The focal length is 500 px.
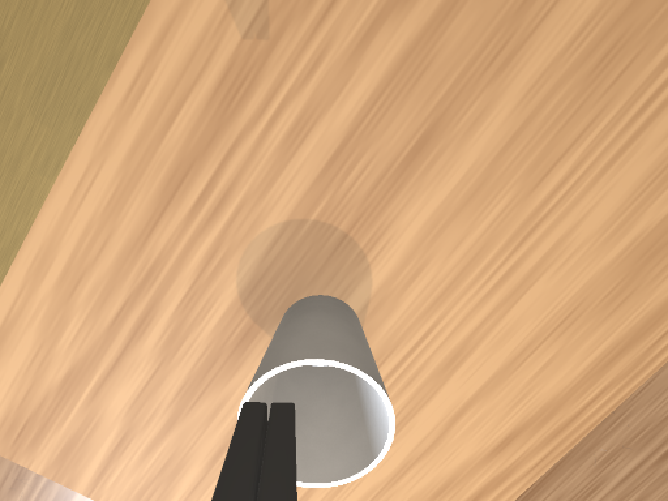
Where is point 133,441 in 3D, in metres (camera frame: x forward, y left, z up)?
(0.369, 0.149, -0.142)

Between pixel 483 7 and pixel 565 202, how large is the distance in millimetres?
126

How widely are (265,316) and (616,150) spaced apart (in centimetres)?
24.1

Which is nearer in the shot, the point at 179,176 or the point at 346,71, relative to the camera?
the point at 346,71

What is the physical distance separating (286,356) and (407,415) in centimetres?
15.7

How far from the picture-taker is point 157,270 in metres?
0.321

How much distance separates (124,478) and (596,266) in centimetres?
37.5

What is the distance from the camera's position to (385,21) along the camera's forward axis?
270 mm

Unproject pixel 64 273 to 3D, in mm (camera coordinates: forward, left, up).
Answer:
(321, 175, -15)

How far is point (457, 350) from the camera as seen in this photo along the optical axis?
34.2cm

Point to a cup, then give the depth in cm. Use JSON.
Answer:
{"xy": [326, 394], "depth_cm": 31.8}

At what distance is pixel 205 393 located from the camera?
354 millimetres

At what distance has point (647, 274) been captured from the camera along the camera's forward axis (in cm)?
32.3

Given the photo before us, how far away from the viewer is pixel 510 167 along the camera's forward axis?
0.978 ft

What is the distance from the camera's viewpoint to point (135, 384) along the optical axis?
1.152ft

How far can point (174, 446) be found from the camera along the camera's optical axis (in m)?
0.371

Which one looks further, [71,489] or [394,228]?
[71,489]

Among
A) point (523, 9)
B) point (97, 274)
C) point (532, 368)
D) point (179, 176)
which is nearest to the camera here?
point (523, 9)
